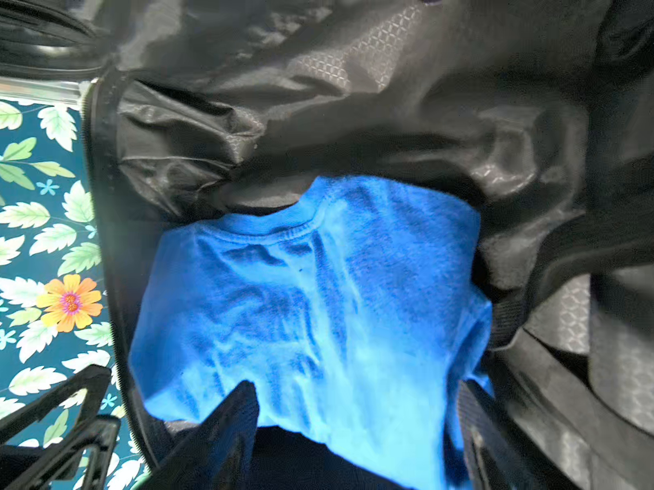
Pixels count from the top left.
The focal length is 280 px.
Let me know the depth of the surface at [242, 235].
22.5 centimeters
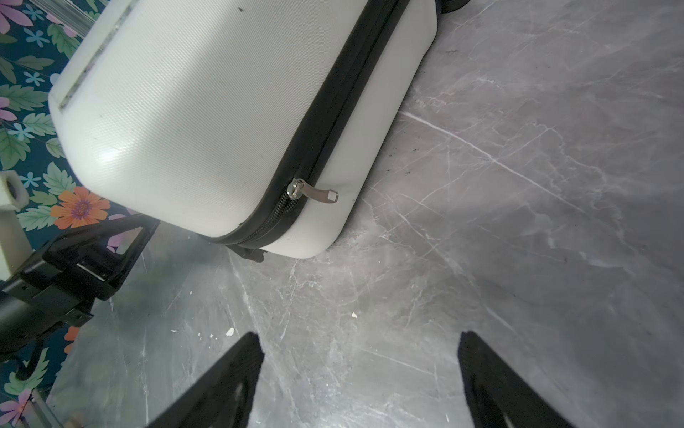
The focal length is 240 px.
Let me know the depth of the surface at [431, 387].
18.2 centimeters
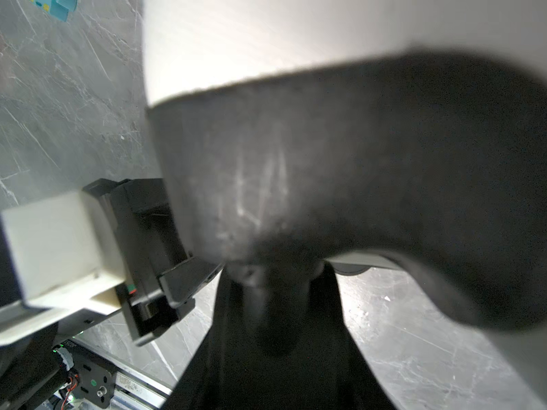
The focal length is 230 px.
Let me know the depth of the surface at [368, 392].
6.1 centimeters
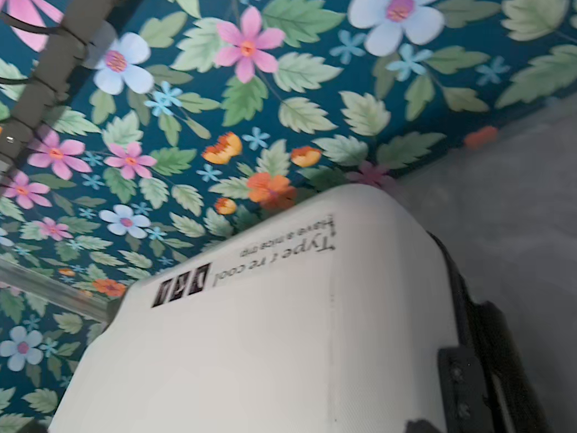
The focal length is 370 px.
Let me know the depth of the surface at [524, 184].
42.2 centimeters
